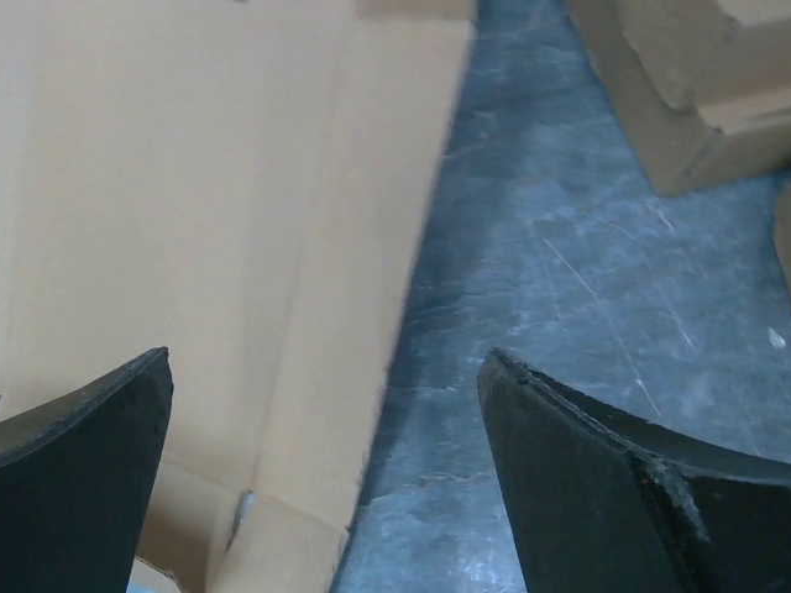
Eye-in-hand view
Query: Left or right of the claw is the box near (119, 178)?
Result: To bring the tool in line with the box near (119, 178), nudge it left.
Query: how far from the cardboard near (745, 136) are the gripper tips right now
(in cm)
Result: The Euclidean distance from the gripper fingertips to the cardboard near (745, 136) is 24 cm.
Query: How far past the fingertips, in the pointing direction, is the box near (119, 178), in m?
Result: Counting only the direction the gripper points, the box near (119, 178) is ahead of the jaw tips by 0.16 m.
